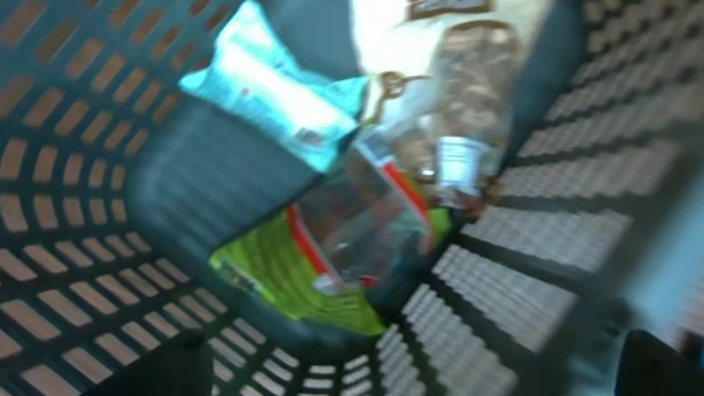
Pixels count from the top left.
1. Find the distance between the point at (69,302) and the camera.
Approx. 0.267 meters
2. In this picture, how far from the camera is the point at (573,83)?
Approx. 0.356 meters
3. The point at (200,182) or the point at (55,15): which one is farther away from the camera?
The point at (200,182)
